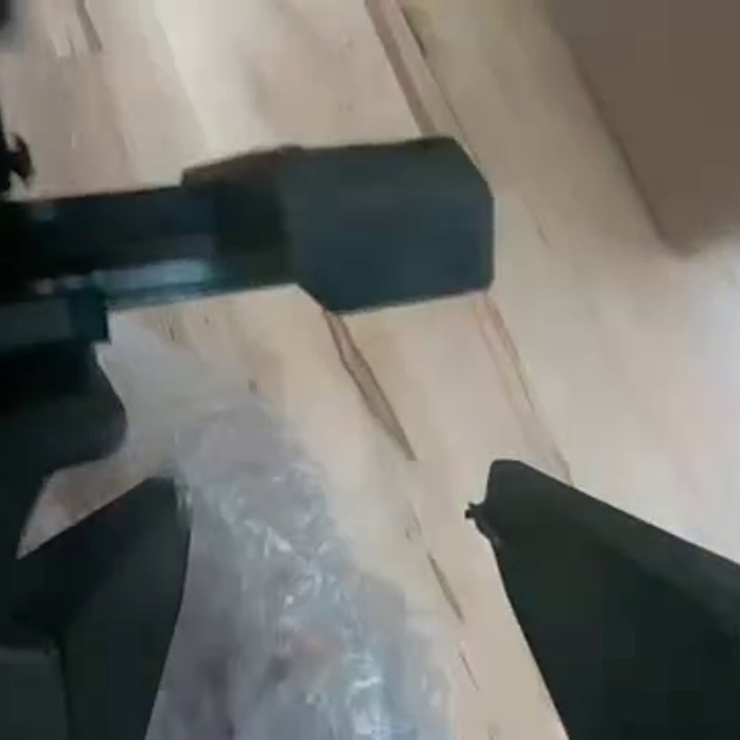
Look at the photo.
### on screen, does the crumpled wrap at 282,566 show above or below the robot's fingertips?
below

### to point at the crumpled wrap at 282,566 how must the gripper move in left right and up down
0.8 centimeters to the left and 8.6 centimeters down

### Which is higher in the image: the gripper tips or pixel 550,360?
pixel 550,360

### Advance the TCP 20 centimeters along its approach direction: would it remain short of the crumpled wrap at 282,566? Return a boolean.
false

